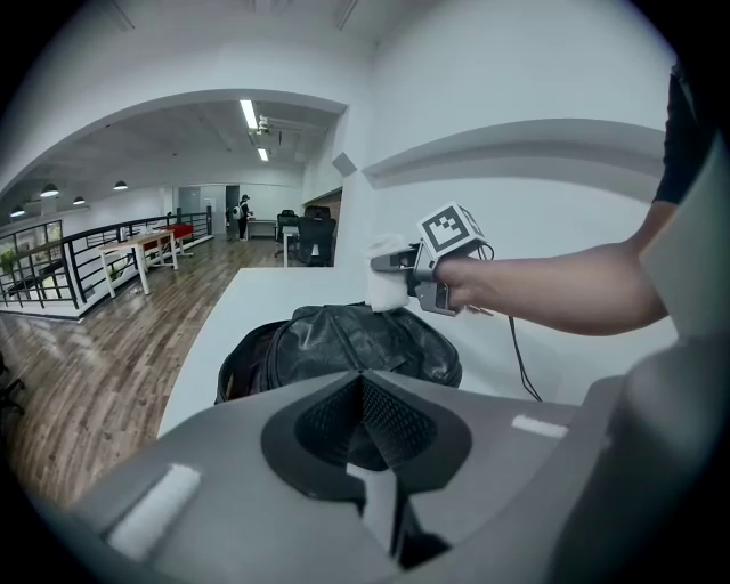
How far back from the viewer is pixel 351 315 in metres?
0.334

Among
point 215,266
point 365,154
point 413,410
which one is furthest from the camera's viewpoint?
point 215,266

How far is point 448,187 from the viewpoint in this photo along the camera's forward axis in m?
0.779

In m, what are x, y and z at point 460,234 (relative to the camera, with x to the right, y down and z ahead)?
(0.134, -0.074, 0.203)

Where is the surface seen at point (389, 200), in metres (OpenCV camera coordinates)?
(0.243, -0.719, 1.277)

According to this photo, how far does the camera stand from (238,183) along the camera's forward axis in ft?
13.705

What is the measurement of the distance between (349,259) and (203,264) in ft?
10.404

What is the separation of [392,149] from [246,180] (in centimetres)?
552.2

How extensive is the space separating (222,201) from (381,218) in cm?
563.6

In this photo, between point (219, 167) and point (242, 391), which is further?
point (219, 167)

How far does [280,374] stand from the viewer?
0.707 feet

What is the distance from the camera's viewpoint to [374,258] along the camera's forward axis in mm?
320

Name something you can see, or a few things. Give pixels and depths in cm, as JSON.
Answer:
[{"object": "backpack", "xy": [341, 341], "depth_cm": 27.7}]

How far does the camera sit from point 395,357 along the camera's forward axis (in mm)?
242

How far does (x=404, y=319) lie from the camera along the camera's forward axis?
32.9 cm

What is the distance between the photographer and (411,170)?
1.017 meters

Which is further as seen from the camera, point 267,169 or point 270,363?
point 267,169

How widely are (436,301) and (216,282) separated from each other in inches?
115.09
